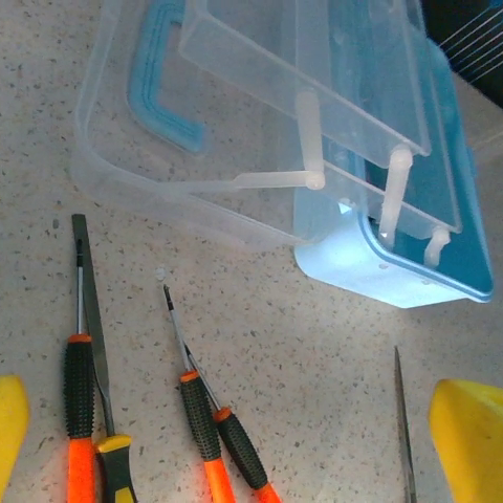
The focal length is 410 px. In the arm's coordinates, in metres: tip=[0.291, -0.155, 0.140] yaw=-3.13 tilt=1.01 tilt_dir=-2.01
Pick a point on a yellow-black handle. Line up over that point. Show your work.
Yellow-black handle: pixel (112, 456)
Going straight down, the gripper lands at: (81, 409)
Gap right in the image: about 0.017 m
Gap up in the image: about -0.019 m
Image right, in the arm's axes = (cos(yaw), sin(yaw)) = (cos(-3.13), sin(-3.13)) = (-1.000, -0.012)
Image up, in the arm's axes = (-sin(yaw), cos(yaw)) = (0.012, -1.000)
Move = gap right * image right + gap up * image up = 0.017 * (-1.000, -0.012) + (-0.019) * (0.012, -1.000) = (-0.017, 0.019) m
Goal = tip + move = (0.291, -0.155) + (-0.017, 0.019) = (0.274, -0.136) m
Length of the move = sqrt((-0.017)^2 + 0.019^2) = 0.025 m
Lined up already (within 0.02 m)? 0.025 >= 0.02, so no
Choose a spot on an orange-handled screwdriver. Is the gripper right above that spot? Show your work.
Orange-handled screwdriver: pixel (192, 387)
Going straight down, the gripper lands at: (81, 409)
Gap right in the image: about 0.056 m
Gap up in the image: about 0.013 m
Image right, in the arm's axes = (cos(yaw), sin(yaw)) = (cos(-3.13), sin(-3.13)) = (-1.000, -0.012)
Image up, in the arm's axes = (-sin(yaw), cos(yaw)) = (0.012, -1.000)
Move = gap right * image right + gap up * image up = 0.056 * (-1.000, -0.012) + 0.013 * (0.012, -1.000) = (-0.056, -0.014) m
Goal = tip + move = (0.291, -0.155) + (-0.056, -0.014) = (0.235, -0.169) m
Length of the move = sqrt((-0.056)^2 + (-0.014)^2) = 0.058 m
Lined up (within 0.02 m)? 0.058 >= 0.02, so no
